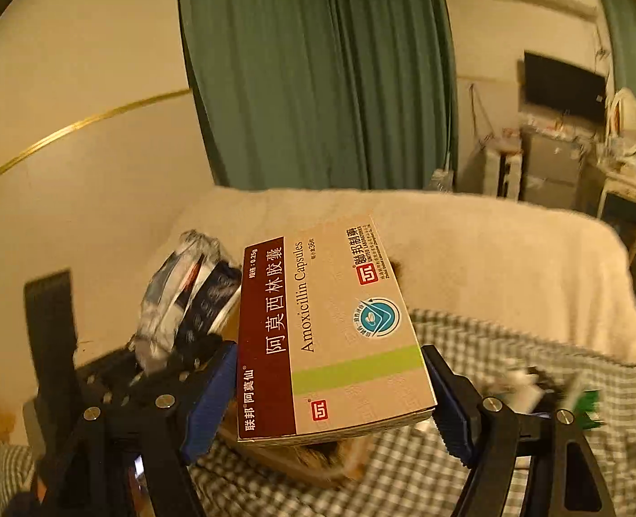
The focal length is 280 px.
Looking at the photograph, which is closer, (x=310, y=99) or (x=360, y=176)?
(x=310, y=99)

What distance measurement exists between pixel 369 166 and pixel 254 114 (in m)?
1.378

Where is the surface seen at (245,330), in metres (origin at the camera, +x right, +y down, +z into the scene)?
(-0.031, 0.031, 0.114)

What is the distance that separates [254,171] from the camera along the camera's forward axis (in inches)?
51.47

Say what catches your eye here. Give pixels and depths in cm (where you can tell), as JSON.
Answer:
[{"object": "tissue pack", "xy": [185, 294]}, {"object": "green-and-white checked cloth", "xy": [420, 479], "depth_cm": 23.8}, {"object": "wall", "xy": [59, 194]}, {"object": "cream blanket", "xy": [465, 249], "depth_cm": 48.6}]

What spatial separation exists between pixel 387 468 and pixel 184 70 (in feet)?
4.253

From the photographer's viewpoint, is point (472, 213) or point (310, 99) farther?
point (310, 99)

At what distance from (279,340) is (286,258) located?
0.044 meters

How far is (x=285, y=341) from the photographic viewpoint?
105 millimetres

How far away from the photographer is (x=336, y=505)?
229 mm

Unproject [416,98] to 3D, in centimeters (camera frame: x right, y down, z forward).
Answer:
(75.9, -127.5, 183.9)

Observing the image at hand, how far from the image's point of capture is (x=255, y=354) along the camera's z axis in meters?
0.105

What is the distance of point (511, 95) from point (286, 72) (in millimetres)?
1593

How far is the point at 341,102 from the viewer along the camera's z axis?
6.394 feet

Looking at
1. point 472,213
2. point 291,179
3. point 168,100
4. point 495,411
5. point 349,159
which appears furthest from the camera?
point 349,159

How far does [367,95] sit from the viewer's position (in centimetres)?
200.5

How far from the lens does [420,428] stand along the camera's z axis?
11.41 inches

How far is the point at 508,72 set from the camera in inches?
52.00
